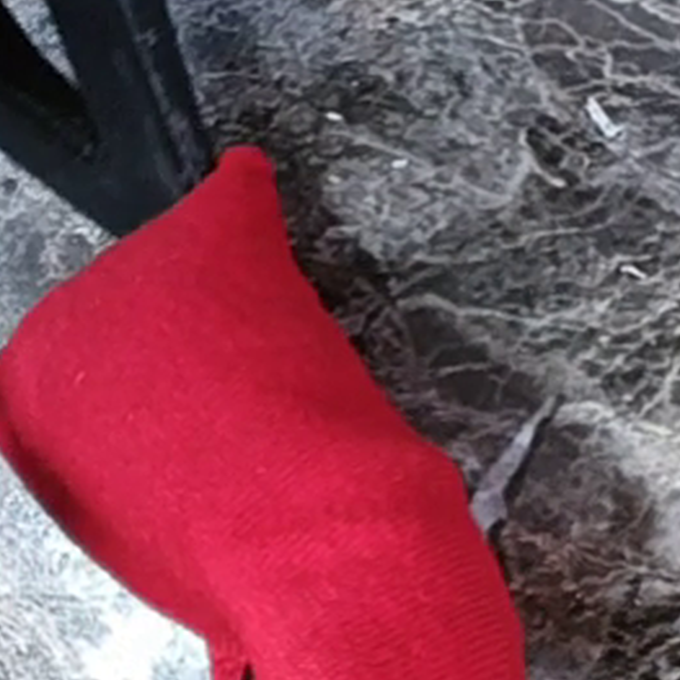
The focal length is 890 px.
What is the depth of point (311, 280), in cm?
11.2
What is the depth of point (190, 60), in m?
0.12
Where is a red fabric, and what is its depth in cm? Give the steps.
Position in the image: (182, 402)
Endpoints: (175, 618), (425, 443)
Size in the image = √((425 - 175)² + (618 - 443)²) = 305 px
True size ≈ 2.9 cm
Depth = focal length · true size / size in the image = 890 · 2.9 / 305 = 8.5 cm
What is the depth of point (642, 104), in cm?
10.2
